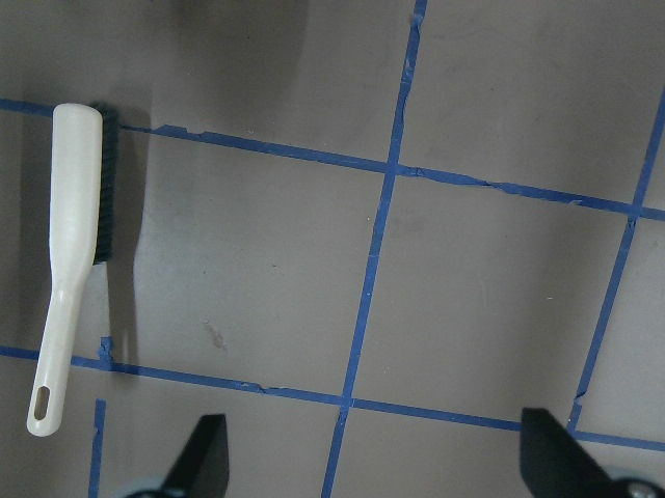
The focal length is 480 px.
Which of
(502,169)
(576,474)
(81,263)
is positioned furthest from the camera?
(502,169)

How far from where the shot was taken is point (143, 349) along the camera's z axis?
1.577ft

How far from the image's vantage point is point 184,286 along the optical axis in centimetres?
46.8

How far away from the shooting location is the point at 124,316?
1.555 ft

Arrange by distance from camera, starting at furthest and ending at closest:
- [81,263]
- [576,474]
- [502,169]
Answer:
[502,169], [81,263], [576,474]

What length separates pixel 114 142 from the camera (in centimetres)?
43.9

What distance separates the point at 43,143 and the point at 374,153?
30.4 centimetres

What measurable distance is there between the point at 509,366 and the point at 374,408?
14.3 cm

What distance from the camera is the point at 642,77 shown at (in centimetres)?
43.2

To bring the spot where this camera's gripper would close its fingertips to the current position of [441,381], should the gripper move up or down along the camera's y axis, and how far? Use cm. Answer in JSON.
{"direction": "down", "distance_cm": 7.7}

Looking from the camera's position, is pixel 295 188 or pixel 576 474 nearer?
pixel 576 474

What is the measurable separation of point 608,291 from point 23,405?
23.61 inches

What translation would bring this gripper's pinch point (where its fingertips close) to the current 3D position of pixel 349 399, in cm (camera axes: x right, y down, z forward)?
(0.3, 9.7, 33.4)

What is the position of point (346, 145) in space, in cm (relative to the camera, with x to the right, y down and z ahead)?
(1.1, -9.5, 44.2)

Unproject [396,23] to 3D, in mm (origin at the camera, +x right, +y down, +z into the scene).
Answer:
(54, -197, 421)

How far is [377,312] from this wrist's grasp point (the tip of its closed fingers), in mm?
317

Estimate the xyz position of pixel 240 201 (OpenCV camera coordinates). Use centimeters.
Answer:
(-8.8, -4.4, 45.2)

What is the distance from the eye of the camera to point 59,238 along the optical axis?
1.329 ft

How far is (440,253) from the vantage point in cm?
46.3

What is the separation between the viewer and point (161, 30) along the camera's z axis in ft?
1.38

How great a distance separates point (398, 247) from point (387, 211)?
0.04 m

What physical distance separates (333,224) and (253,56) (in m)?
0.17

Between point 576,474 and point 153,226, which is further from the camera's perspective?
point 153,226

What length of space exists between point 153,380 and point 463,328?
12.44 inches

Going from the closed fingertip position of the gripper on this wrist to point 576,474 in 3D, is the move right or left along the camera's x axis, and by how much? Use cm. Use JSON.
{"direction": "right", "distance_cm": 4.4}

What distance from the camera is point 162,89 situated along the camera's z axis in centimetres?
43.1

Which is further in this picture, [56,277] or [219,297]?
[219,297]
